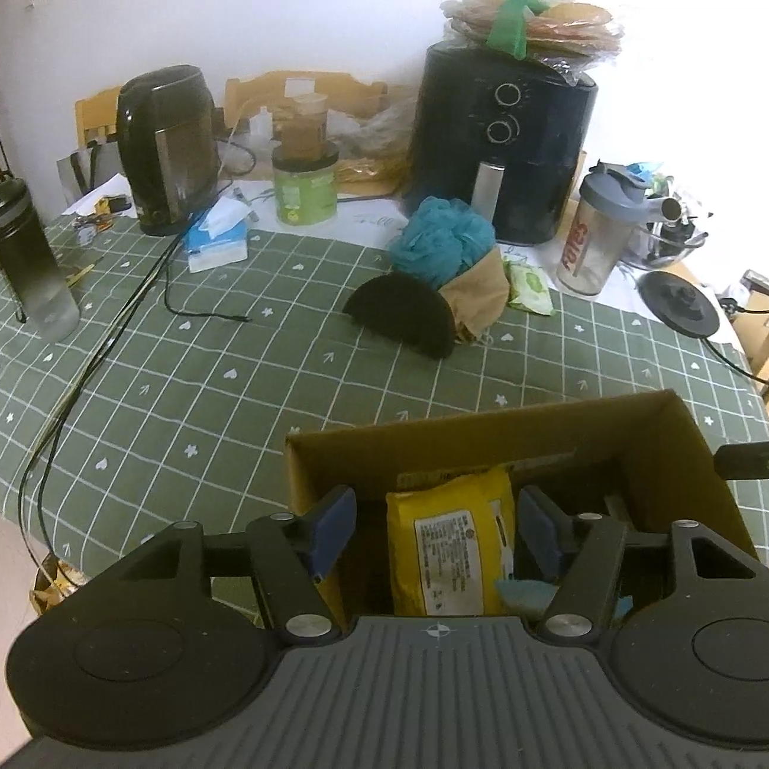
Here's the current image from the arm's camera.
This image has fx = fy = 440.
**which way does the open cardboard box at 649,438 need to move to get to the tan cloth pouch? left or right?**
left

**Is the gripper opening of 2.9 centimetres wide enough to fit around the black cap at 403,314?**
no

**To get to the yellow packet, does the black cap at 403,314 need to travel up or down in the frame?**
down

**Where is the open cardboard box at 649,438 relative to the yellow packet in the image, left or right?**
right

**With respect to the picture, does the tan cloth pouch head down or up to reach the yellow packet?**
down

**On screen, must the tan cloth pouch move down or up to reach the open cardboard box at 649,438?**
down

